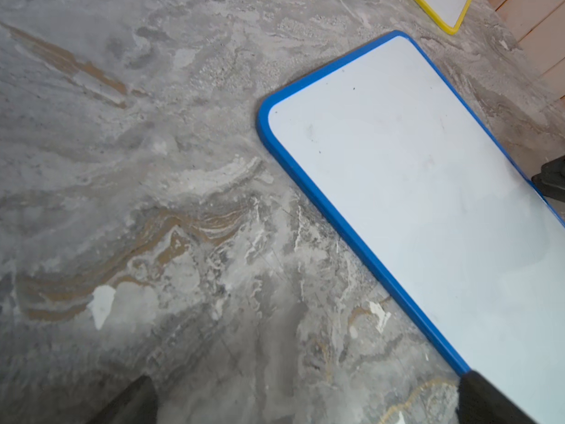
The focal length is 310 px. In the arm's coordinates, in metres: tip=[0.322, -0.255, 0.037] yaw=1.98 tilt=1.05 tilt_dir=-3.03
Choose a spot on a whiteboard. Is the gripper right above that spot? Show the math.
Whiteboard: pixel (371, 130)
Where the gripper would land: (274, 387)
Offset right in the picture ≈ 0.061 m
Offset up in the picture ≈ 0.144 m
Picture right, in the arm's axes = (cos(yaw), sin(yaw)) = (cos(1.98), sin(1.98)) = (-0.398, 0.917)
Picture up, in the arm's axes = (-sin(yaw), cos(yaw)) = (-0.917, -0.398)
Move = offset right × picture right + offset up × picture up = 0.061 × (-0.398, 0.917) + 0.144 × (-0.917, -0.398) = (-0.156, -0.001) m
New position = tip + move = (0.322, -0.255) + (-0.156, -0.001) = (0.166, -0.256) m
Length of the move = √((-0.156)² + (-0.001)²) = 0.156 m
Lined up (within 0.02 m)? 0.156 ≥ 0.02, so no
